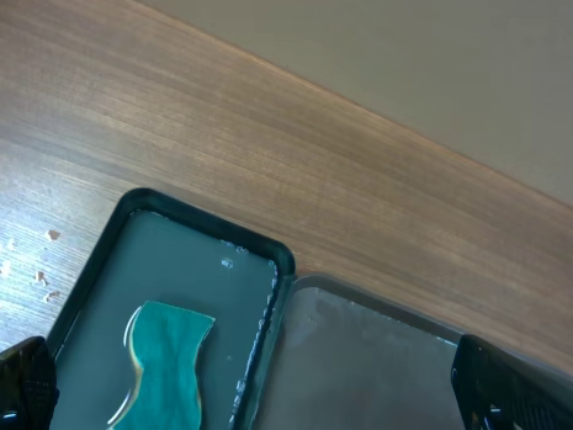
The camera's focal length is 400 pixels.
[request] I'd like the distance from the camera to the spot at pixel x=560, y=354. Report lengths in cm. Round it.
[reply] Measured from the camera, the spot at pixel x=560, y=354 is 52 cm away.
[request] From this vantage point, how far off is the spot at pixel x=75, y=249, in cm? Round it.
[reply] In this image, the depth of the spot at pixel x=75, y=249 is roughly 38 cm.
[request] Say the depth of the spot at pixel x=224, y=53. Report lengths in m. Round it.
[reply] From the lens, the spot at pixel x=224, y=53 is about 0.54 m away.
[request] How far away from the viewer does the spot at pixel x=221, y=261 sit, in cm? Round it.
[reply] From the viewpoint of this photo, the spot at pixel x=221, y=261 is 42 cm away.
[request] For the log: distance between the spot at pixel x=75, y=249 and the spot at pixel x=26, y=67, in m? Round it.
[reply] Going straight from the spot at pixel x=75, y=249 to the spot at pixel x=26, y=67 covers 0.23 m.
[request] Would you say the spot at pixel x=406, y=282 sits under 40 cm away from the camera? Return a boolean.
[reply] False
